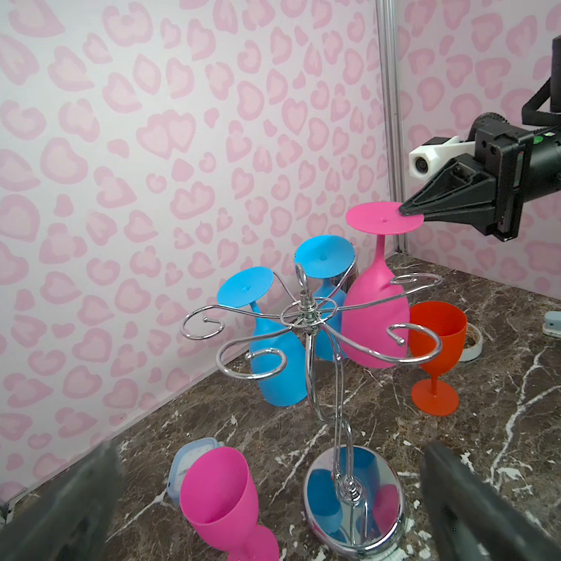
Query: How far does the camera sit from the pink cup seen at (220, 501)? No need to be exact.
Result: 40 cm
Query: What planar move lines the claw up with the pink cup seen at (220, 501), no forward motion? No need to be exact.
Result: Left by 5 cm, then down by 33 cm
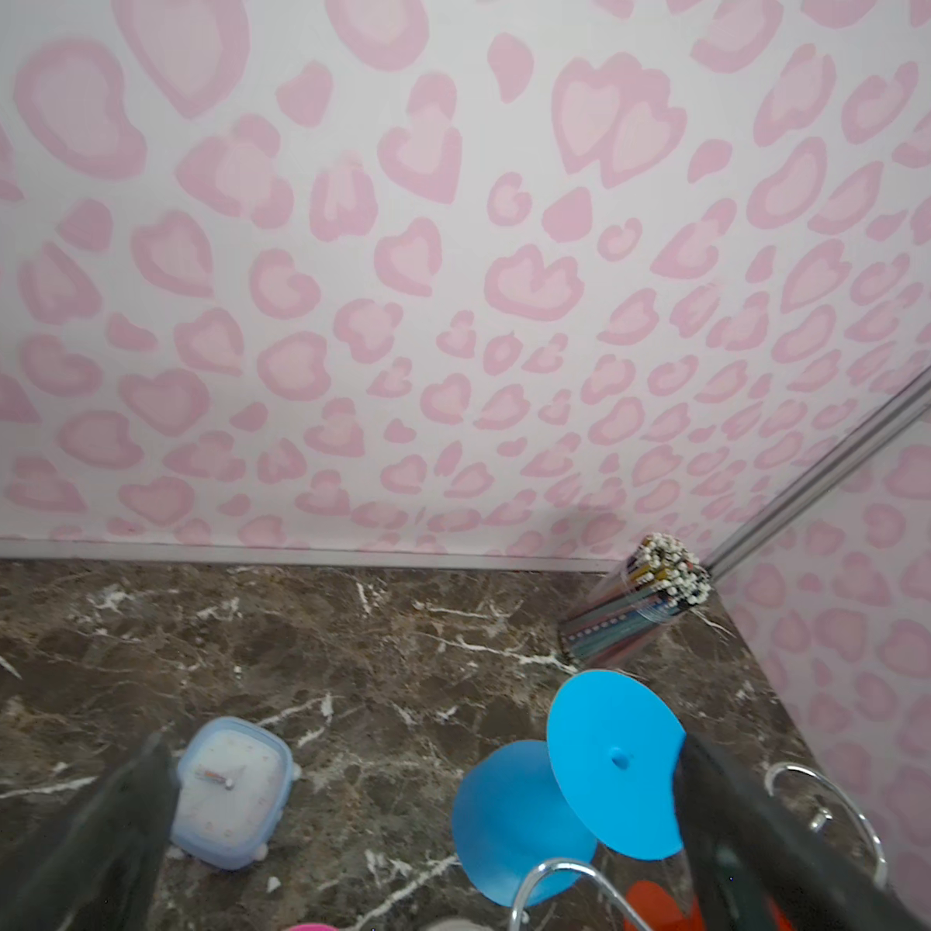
Query: How far does the camera sit from the small clock? No need to be exact.
Result: 44 cm
Query: What planar move lines the claw up with the small clock, no forward motion? No need to be exact.
Result: Left by 15 cm, then down by 32 cm
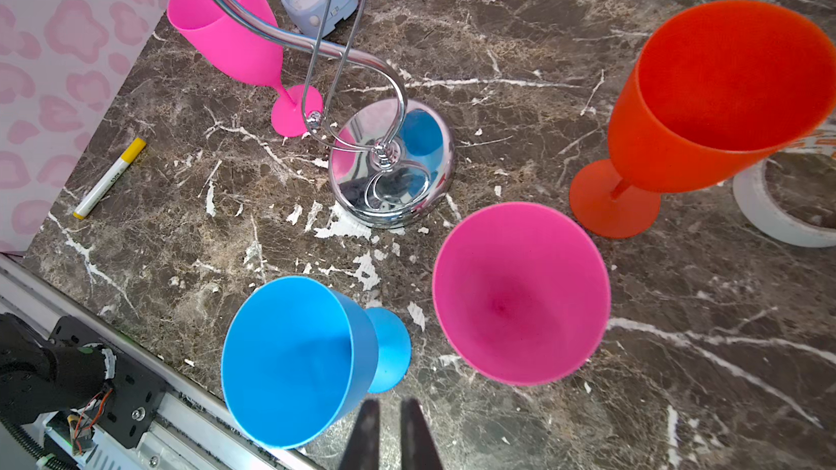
Query: How far does the camera sit from the tape roll? No need to be exact.
Result: 27 cm
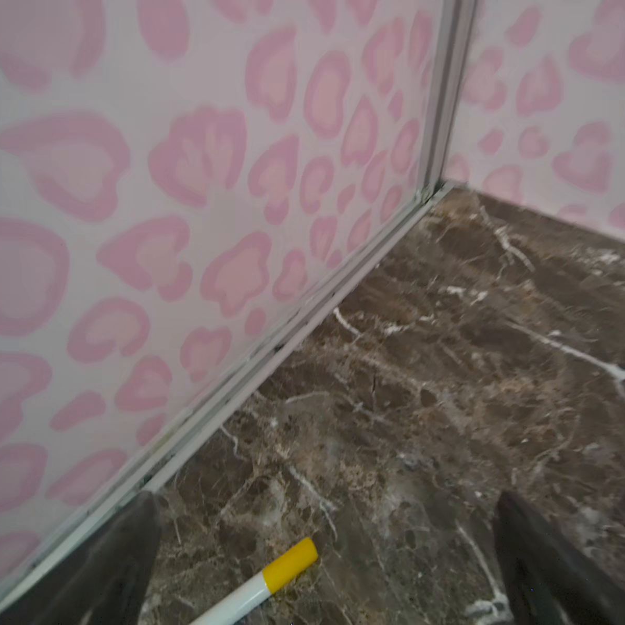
Query: How far does the camera sit from the marker? No need to be exact.
Result: 24 cm
